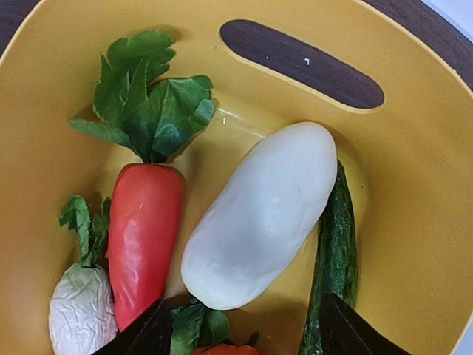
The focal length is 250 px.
Which way should the wrist shift in the image, left or right, to go from hovering above the white radish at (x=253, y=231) to hovering above the cucumber?
Options: right | left
Answer: right
What sign is the cucumber's horizontal offset from centre if leftward counts as positive, negative or positive?
Options: negative | positive
Answer: negative
